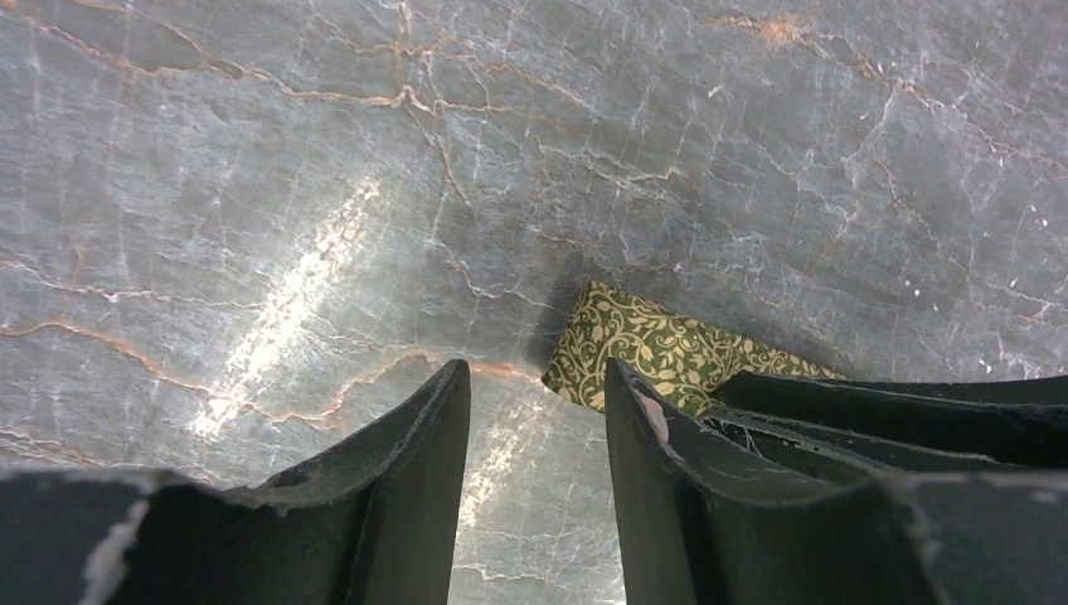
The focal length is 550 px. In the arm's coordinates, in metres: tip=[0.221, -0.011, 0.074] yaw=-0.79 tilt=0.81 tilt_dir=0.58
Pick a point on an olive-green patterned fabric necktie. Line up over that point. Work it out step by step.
Olive-green patterned fabric necktie: at (680, 352)
Where the gripper would land: (501, 336)
Gap right in the image ≈ 0.057 m
Gap up in the image ≈ -0.001 m
Image right, in the arm's axes = (cos(yaw), sin(yaw)) = (cos(-0.79), sin(-0.79)) = (0.704, -0.710)
Image up, in the arm's axes = (-sin(yaw), cos(yaw)) = (0.710, 0.704)
Move = gap right × image right + gap up × image up = 0.057 × (0.704, -0.710) + (-0.001) × (0.710, 0.704) = (0.039, -0.041) m
New position = tip + move = (0.221, -0.011) + (0.039, -0.041) = (0.260, -0.052) m
Distance to move = √(0.039² + (-0.041)²) = 0.057 m
Lined up before the move (within 0.02 m)? 0.057 ≥ 0.02, so no
